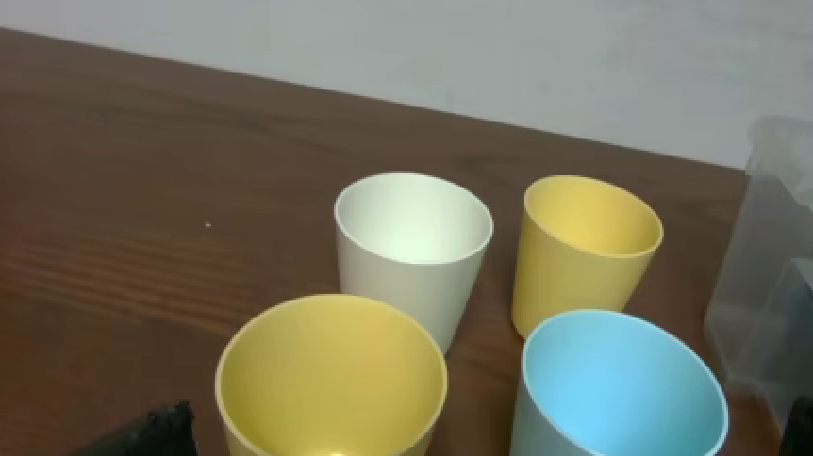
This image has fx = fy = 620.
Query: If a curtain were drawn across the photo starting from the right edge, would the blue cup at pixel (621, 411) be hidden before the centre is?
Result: yes
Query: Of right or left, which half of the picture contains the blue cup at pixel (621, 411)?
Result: right
